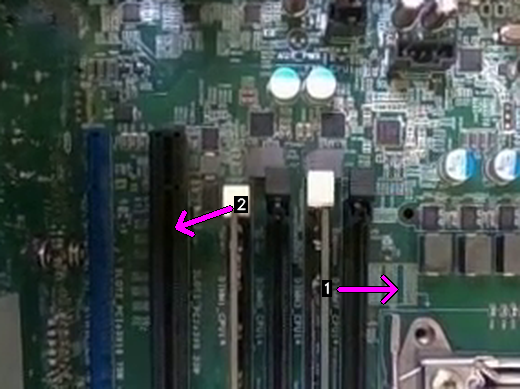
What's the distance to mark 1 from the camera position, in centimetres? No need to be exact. 19 centimeters.
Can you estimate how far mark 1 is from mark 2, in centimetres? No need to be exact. 6 centimeters.
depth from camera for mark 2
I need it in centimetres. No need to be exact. 19 centimeters.
